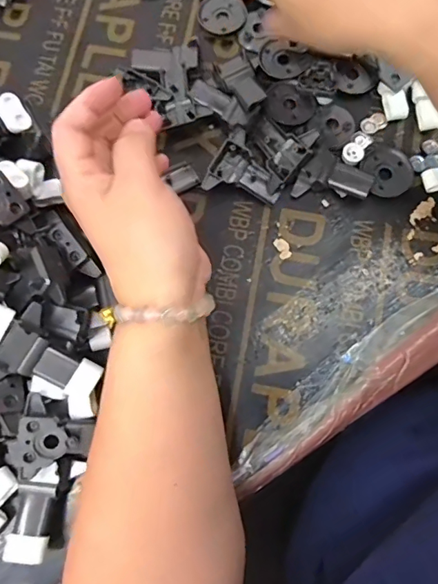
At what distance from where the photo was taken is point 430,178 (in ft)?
1.184

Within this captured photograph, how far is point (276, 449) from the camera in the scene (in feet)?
1.114

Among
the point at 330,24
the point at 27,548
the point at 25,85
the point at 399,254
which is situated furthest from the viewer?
the point at 25,85

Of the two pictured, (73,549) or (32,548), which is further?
(32,548)

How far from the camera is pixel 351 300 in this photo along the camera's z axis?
35.6 cm

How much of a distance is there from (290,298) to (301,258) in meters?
0.034

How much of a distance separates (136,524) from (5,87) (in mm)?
371

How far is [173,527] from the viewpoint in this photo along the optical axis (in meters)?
0.269

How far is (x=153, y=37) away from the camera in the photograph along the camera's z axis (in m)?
0.416

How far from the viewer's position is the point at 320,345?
351 millimetres

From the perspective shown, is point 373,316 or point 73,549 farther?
point 373,316

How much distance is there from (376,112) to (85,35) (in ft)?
0.887

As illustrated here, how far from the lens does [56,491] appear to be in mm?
328

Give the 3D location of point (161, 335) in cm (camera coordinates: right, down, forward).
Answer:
(-3.1, 2.3, 25.7)

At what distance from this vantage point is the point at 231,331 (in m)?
0.359

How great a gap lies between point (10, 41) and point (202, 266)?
12.18 inches

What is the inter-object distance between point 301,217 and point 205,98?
12.9cm

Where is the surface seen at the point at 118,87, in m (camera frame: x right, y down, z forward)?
(-0.061, -0.125, 0.282)

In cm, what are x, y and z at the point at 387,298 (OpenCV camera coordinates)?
(13.2, 0.5, 35.4)

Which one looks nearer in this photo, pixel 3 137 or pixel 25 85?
pixel 3 137

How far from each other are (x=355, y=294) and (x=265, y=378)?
0.095 metres

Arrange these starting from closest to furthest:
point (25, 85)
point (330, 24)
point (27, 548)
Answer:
point (330, 24), point (27, 548), point (25, 85)

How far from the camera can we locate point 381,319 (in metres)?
0.351
